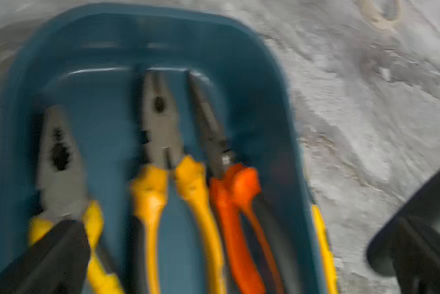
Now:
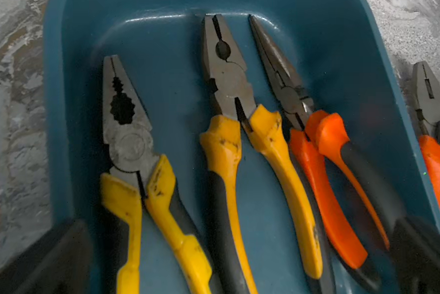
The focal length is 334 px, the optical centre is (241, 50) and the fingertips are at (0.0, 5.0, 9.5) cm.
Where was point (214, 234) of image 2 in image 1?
[132, 274]
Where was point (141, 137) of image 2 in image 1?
[76, 183]
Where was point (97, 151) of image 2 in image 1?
[31, 195]
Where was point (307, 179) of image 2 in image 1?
[221, 223]
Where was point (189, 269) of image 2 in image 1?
out of view
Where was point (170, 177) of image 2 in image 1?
[98, 220]
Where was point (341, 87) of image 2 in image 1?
[258, 143]
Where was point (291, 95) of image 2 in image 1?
[215, 148]
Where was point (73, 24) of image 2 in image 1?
[28, 80]
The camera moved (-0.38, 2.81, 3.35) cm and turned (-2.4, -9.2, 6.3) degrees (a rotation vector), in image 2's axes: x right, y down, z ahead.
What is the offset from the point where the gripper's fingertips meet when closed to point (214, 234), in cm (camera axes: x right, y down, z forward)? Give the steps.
Match in image 1: (132, 274)
Lens distortion: small, but non-square pixels can throw off triangulation
Depth by eye ≈ 16.6 cm
Right of the camera ≈ -1.3 cm
Down from the camera ≈ 8.6 cm
From the fingertips = (right, down, depth) - fingertips = (-1.3, 8.6, 16.6) - (0.0, 5.0, 9.5) = (-1.3, 3.6, 7.1) cm
Is that point where the fingertips would close? no
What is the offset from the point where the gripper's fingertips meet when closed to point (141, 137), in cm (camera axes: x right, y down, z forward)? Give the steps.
Match in image 1: (76, 183)
Lens distortion: small, but non-square pixels can throw off triangulation
Depth by eye ≈ 16.2 cm
Right of the camera ≈ -4.8 cm
Down from the camera ≈ 3.9 cm
From the fingertips = (right, down, depth) - fingertips = (-4.8, 3.9, 16.2) - (0.0, 5.0, 9.5) = (-4.8, -1.1, 6.7) cm
Is that point where the fingertips would close? no
